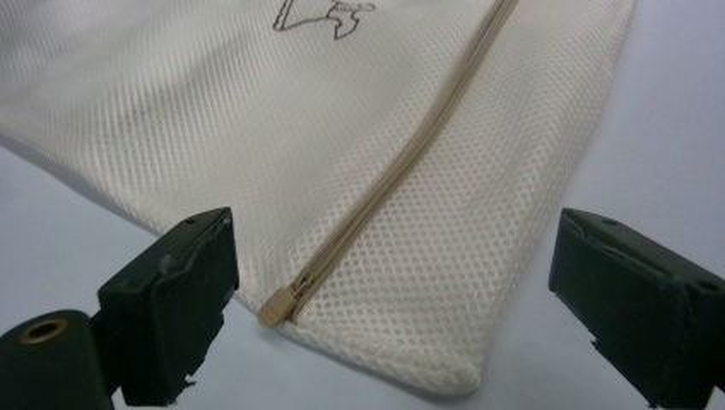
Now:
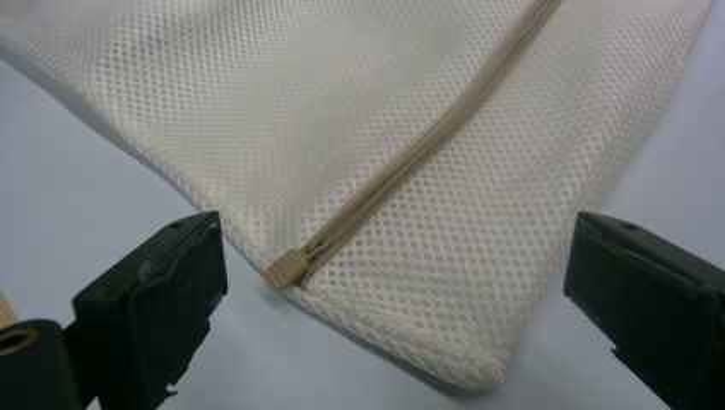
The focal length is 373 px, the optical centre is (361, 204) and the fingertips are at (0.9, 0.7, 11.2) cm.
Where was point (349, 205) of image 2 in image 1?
[327, 241]
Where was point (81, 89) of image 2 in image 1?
[76, 166]
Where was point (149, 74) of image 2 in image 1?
[136, 144]
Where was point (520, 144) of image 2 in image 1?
[475, 164]
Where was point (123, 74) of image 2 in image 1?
[113, 147]
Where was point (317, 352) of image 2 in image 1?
[312, 380]
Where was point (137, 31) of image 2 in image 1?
[122, 107]
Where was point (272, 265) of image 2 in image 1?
[264, 305]
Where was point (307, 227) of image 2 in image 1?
[292, 267]
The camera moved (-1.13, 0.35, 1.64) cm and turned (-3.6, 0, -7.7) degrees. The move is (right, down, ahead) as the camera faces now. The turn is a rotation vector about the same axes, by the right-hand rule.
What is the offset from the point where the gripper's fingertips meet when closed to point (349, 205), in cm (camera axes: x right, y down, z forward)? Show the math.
Match in image 1: (327, 241)
Lens distortion: small
Corrected for the turn = (327, 241) rotated by (3.6, 0, 7.7) degrees = (324, 213)
Shift in x = 324 - 349 = -25 px
Pixels from centre = 324 - 361 = -37 px
Depth = (focal length · move right - pixels from centre · move ahead) / shift = (373 · (-1.13) - (-37) · 1.64) / (-25) = (-421.49 - (-60.68)) / (-25) = -360.81 / (-25) = 14.4 cm
Right of the camera = (x - centre x) · depth / focal length = (349 - 361) · 14.4 / 373 = -0.5 cm
Down from the camera = (y - centre y) · depth / focal length = (205 - 204) · 14.4 / 373 = 0.0 cm
From the fingertips = (right, down, depth) - fingertips = (-0.5, 0.0, 14.4) - (0.9, 0.7, 11.2) = (-1.4, -0.7, 3.2) cm
If I closed now, would that point be between the fingertips? no
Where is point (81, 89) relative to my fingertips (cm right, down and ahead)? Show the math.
Match in image 1: (76, 166)
Lens distortion: small
Corrected for the turn = (76, 166) rotated by (3.6, 0, 7.7) degrees = (82, 104)
Shift in y = 104 - 89 = 15 px
Pixels from centre = 104 - 204 = -100 px
Depth = (focal length · move down - pixels from centre · move ahead) / shift = (373 · 0.35 - (-100) · 1.64) / 15 = (130.55 - (-164)) / 15 = 294.55 / 15 = 19.6 cm
Right of the camera ≈ -14.9 cm
Down from the camera ≈ -6.1 cm
From the fingertips = (right, down, depth) - fingertips = (-14.9, -6.1, 19.6) - (0.9, 0.7, 11.2) = (-15.8, -6.8, 8.4) cm
If I closed now, would that point be between the fingertips? no
